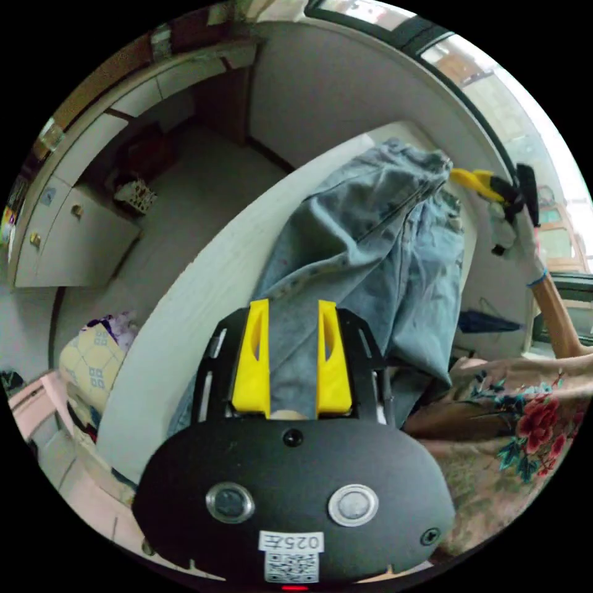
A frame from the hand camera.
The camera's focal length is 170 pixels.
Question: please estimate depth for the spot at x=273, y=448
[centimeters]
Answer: Maybe 4.2 cm.

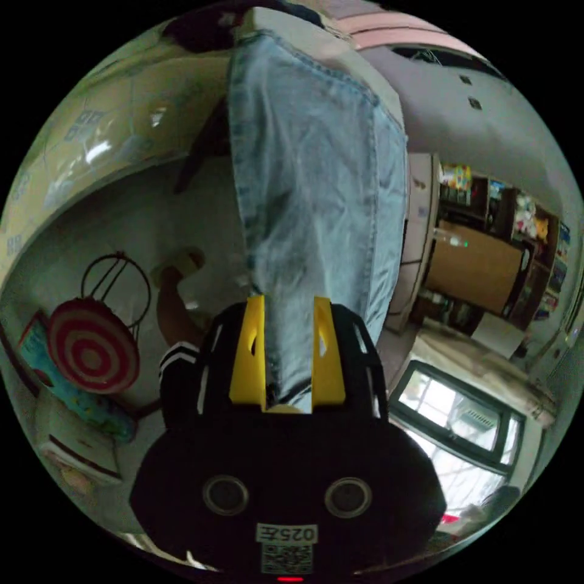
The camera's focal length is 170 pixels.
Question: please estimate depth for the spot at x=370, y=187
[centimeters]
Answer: Maybe 22.3 cm.

